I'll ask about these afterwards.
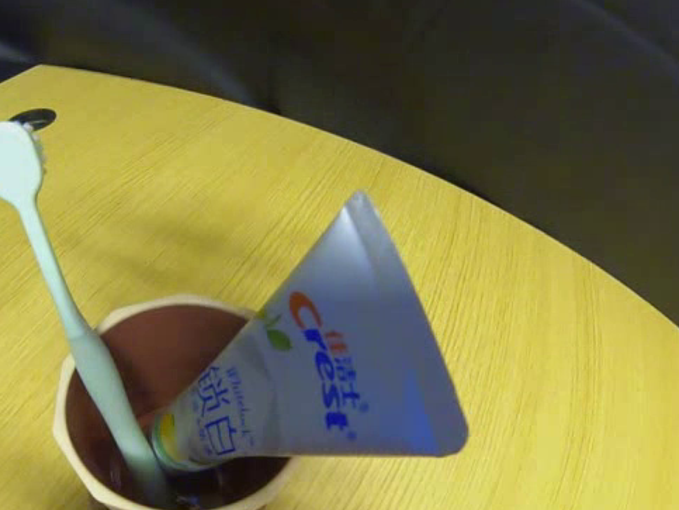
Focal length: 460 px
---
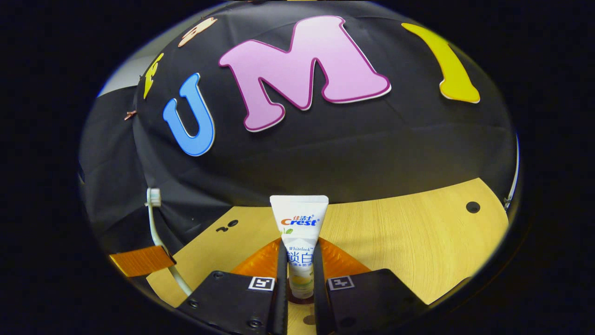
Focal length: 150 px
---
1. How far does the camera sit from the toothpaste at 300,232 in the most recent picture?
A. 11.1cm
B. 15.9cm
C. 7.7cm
A. 11.1cm
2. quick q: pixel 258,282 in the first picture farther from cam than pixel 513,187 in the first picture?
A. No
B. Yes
A. No
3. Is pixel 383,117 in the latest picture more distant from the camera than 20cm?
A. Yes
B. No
A. Yes
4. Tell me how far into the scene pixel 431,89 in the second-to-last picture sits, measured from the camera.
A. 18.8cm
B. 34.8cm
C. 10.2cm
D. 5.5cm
B. 34.8cm
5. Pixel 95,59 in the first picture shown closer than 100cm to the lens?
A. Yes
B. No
A. Yes
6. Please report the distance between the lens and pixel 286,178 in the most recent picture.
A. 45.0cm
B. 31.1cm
A. 45.0cm
